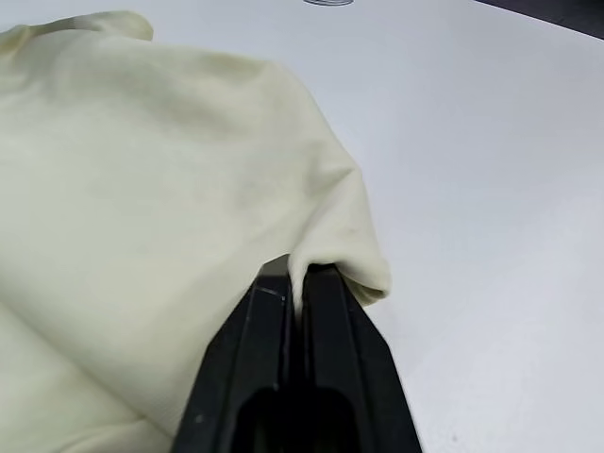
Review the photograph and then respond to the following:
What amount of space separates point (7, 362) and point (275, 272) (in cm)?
9.2

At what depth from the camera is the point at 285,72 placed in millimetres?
170

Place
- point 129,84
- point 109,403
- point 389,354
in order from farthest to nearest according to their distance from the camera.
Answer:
point 129,84, point 109,403, point 389,354

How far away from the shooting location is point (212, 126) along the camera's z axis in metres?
0.149

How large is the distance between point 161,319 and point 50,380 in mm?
37

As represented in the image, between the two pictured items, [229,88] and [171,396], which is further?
[229,88]

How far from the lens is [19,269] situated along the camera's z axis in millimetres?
101

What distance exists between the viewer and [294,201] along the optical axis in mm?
122

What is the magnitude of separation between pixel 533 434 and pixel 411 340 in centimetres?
4.4

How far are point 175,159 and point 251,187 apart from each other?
0.043m

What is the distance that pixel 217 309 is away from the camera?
0.093m

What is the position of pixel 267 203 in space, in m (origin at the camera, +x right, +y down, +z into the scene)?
(-0.014, -0.017, 0.121)

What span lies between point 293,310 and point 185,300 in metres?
0.043

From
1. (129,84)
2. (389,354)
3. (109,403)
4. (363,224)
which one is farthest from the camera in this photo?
(129,84)

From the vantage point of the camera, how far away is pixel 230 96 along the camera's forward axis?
15.7 cm

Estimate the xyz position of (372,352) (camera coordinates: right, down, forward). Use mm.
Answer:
(15, 23, 61)

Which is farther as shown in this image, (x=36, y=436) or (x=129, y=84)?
(x=129, y=84)

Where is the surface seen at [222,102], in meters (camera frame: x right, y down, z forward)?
(-0.042, -0.076, 0.155)

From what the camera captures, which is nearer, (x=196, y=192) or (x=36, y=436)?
(x=36, y=436)

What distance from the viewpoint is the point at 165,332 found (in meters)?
0.089

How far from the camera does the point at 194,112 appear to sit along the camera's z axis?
152 mm

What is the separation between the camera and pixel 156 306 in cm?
9.3

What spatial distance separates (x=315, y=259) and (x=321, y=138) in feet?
0.264
